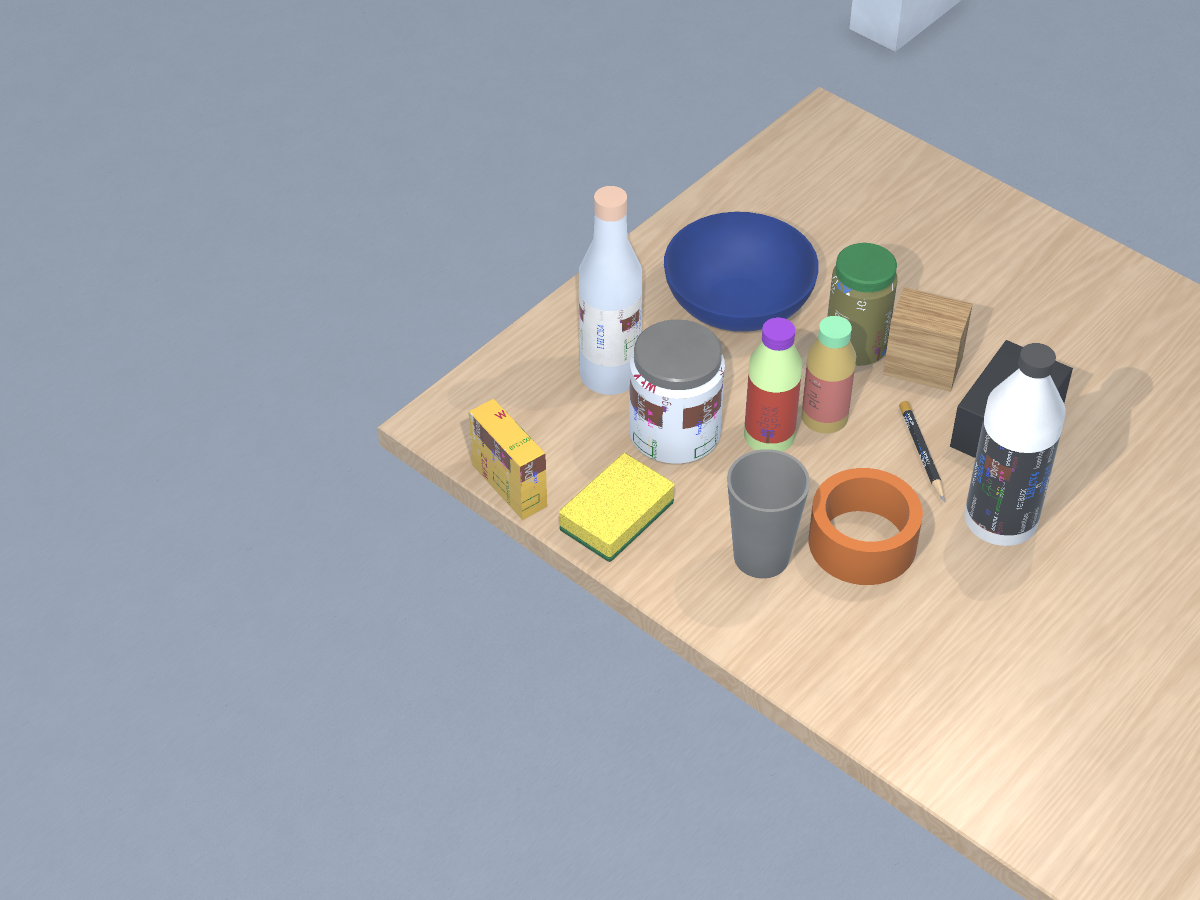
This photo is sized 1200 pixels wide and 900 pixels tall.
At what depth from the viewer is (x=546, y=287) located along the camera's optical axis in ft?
10.554

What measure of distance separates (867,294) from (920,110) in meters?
1.657

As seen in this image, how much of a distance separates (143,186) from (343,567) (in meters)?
0.908

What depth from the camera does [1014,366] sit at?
6.351 ft

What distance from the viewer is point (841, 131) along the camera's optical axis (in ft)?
7.420

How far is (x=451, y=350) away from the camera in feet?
10.249

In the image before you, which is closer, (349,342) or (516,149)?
(349,342)

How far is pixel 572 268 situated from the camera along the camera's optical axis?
3246 millimetres

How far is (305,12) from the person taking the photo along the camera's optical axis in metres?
3.703

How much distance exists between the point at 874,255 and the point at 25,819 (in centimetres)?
134.2

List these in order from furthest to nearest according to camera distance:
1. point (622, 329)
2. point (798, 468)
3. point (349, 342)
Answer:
point (349, 342) → point (622, 329) → point (798, 468)

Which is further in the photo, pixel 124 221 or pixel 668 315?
pixel 124 221

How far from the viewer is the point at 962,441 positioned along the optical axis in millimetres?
1930

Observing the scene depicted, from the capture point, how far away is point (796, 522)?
5.863 feet

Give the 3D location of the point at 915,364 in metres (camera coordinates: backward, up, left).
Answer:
(-1.984, 0.084, -0.310)

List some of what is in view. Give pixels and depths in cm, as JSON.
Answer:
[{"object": "sponge", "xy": [616, 507], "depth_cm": 185.9}, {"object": "bottle", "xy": [773, 388], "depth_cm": 187.2}]

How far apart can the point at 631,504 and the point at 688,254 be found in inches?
13.59

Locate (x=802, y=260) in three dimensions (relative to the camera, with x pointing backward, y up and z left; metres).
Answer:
(-2.073, 0.194, -0.208)
